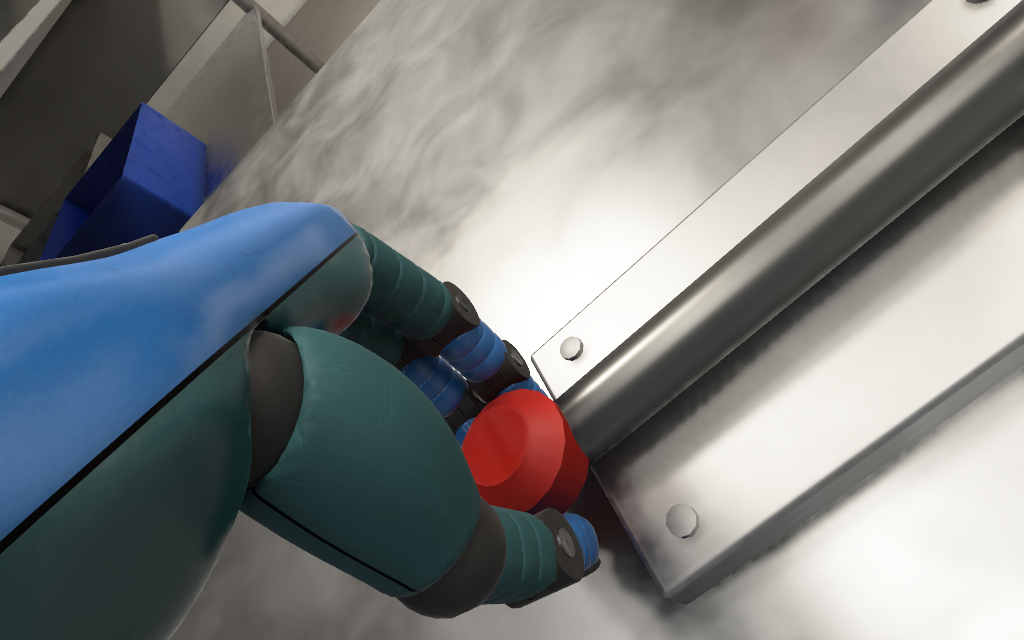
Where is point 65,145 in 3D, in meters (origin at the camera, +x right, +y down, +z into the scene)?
(-2.111, -0.825, 2.862)

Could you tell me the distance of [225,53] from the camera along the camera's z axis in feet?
8.643

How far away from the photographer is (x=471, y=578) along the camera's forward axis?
102mm

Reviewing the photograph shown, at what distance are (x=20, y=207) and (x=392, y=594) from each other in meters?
3.767

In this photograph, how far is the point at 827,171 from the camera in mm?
145

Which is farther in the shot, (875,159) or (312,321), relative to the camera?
(875,159)

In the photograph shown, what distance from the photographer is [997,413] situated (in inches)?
5.15

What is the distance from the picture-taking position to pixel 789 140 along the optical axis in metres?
0.182

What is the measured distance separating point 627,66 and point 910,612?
226mm

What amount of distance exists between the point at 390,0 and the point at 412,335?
0.454m

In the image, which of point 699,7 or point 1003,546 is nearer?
point 1003,546

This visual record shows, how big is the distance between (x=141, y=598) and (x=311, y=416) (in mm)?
28

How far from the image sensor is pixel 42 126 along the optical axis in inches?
109.60

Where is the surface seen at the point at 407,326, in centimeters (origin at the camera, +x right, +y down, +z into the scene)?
(-2.7, 0.2, 15.6)

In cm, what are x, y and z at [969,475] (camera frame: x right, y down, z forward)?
(9.7, 3.3, 12.9)

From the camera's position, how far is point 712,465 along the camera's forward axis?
151mm

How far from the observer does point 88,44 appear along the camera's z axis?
104.60 inches

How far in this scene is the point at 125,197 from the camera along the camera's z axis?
62.14 inches

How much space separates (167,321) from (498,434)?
101 millimetres

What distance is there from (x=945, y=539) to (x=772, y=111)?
0.464 feet

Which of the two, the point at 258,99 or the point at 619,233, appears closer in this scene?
the point at 619,233

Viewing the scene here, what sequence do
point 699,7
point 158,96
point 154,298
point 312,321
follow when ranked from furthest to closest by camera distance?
point 158,96, point 699,7, point 312,321, point 154,298

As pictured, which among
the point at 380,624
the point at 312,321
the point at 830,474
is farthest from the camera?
the point at 380,624
